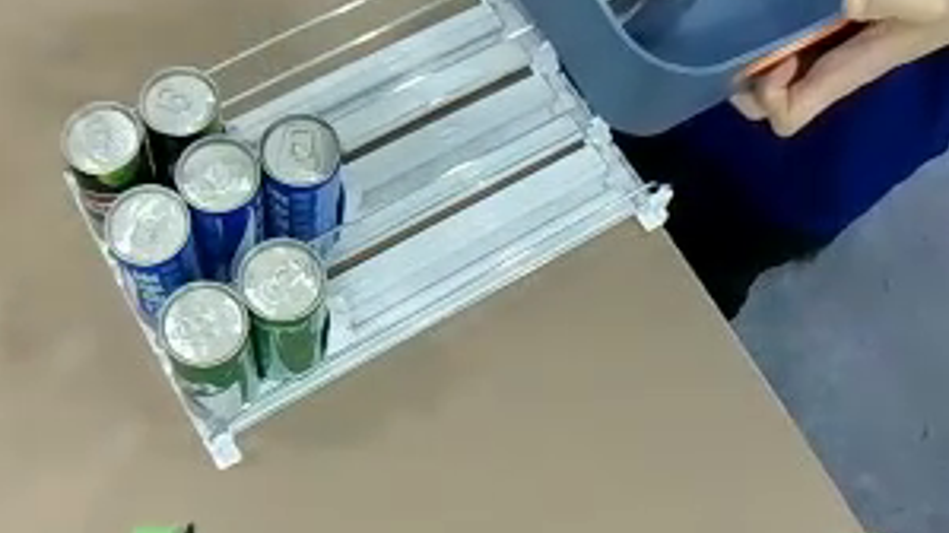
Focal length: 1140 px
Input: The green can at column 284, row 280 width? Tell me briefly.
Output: The green can at column 284, row 280 is approximately 1.8 inches in width.
